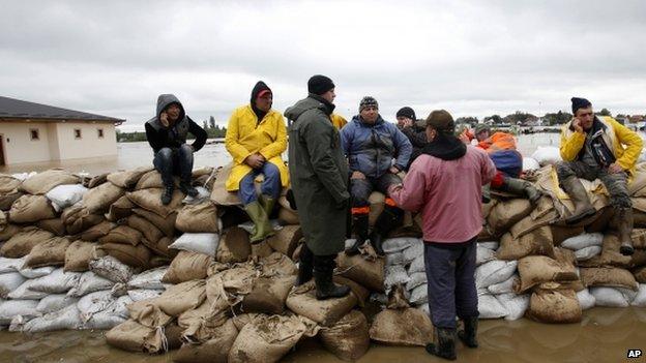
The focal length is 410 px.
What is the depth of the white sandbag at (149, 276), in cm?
380.5
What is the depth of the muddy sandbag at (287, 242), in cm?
370.1
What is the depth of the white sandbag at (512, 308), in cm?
332.0
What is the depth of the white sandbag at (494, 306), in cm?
328.3
